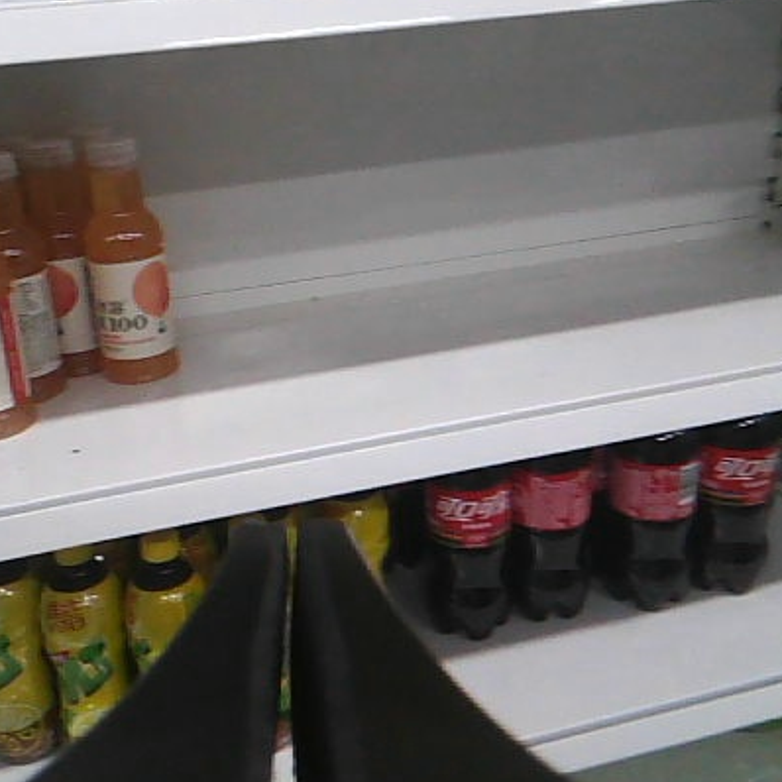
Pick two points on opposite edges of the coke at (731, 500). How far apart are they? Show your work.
True size ≈ 6.7 cm
Endpoints: (700, 496), (770, 505)
Size in pixels = √((770 − 700)² + (505 − 496)²) = 71 px
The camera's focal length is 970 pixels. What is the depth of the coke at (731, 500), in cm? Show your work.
Depth = focal length × true size / size in pixels = 970 × 6.7 / 71 = 91.5 cm
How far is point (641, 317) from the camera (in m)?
0.859
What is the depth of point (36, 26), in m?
0.519
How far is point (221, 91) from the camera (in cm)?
90.7
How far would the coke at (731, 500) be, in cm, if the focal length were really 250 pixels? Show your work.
Depth = focal length × true size / size in pixels = 250 × 6.7 / 71 = 23.6 cm
